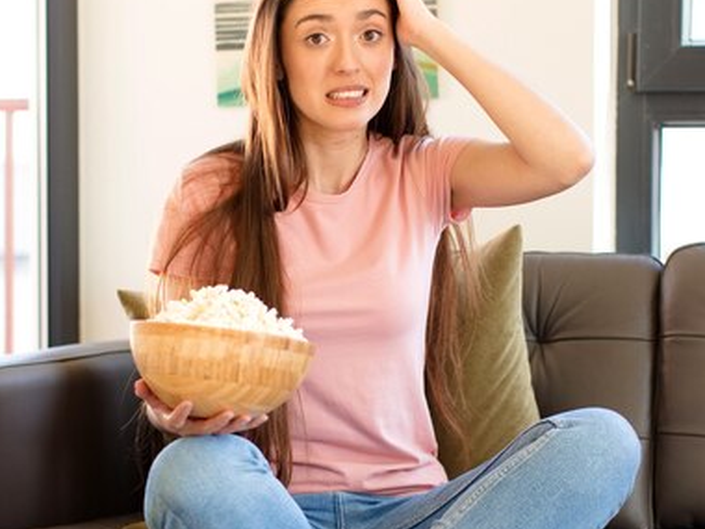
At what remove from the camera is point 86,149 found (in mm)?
3675

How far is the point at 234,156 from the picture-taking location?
8.13 feet

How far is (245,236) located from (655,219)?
126cm

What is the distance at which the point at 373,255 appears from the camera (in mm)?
2383

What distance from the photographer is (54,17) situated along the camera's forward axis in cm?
362

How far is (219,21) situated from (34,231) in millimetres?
639

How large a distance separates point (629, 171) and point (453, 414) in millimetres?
916

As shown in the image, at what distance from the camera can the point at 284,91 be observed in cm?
247

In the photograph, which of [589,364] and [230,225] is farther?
[589,364]

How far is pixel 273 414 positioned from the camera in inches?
90.2

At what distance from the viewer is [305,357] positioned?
206cm

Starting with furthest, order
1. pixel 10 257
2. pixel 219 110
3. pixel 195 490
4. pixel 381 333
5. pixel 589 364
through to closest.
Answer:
1. pixel 10 257
2. pixel 219 110
3. pixel 589 364
4. pixel 381 333
5. pixel 195 490

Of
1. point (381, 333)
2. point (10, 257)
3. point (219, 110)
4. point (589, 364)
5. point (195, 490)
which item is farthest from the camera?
point (10, 257)

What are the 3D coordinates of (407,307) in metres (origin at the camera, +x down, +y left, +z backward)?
(0.06, -0.08, -2.38)

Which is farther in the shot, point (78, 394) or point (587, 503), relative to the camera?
point (78, 394)

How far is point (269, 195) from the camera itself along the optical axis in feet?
7.88

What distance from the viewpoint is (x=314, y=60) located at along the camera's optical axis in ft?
7.78

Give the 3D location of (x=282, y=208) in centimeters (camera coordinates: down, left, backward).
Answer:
(-8, 10, -242)

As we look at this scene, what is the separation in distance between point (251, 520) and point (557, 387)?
3.17ft

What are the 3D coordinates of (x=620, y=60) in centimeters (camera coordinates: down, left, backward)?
(-42, -55, -333)

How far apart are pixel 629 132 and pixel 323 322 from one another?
3.94ft

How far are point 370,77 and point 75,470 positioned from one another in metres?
0.79

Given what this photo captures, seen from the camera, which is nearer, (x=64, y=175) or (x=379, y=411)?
(x=379, y=411)
